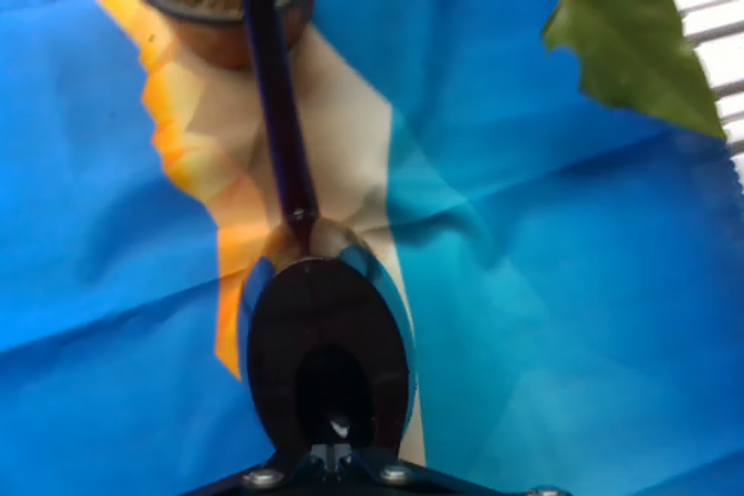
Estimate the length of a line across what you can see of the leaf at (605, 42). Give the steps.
Real span: about 10.0 cm
Opposite edges: (546, 25), (704, 71)
Span in the image = sqrt((704 - 546)^2 + (71 - 25)^2) = 165 px
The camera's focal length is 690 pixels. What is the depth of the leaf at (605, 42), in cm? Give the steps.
Distance = focal length * real span / span in the image = 690 * 10.0 / 165 = 41.8 cm
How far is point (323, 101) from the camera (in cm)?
45.3
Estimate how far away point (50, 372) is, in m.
0.449
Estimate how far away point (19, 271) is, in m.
0.452
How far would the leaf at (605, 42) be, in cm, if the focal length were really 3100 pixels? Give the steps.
Distance = focal length * real span / span in the image = 3100 * 10.0 / 165 = 187.9 cm
